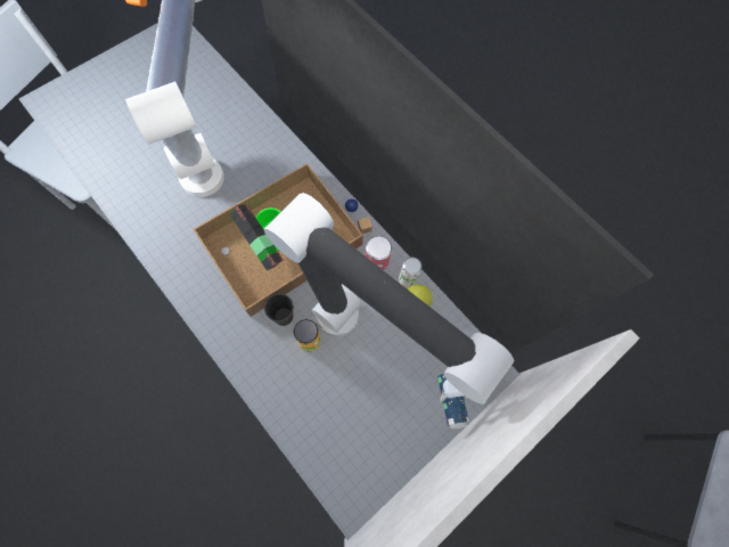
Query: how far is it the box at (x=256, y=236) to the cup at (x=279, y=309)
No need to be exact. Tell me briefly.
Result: Close to 0.2m.
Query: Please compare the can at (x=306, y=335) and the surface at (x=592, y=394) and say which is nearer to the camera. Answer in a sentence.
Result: The closer one is the can at (x=306, y=335).
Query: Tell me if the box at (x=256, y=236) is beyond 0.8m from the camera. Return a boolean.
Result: True
